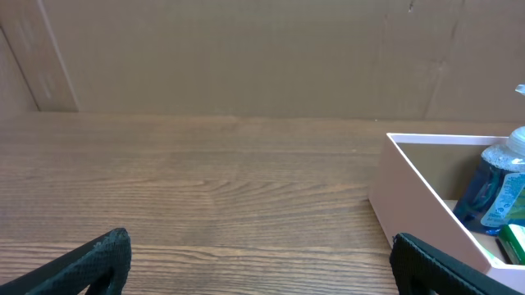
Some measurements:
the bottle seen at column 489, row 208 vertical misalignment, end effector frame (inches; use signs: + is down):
4.7
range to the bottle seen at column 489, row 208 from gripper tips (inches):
12.9
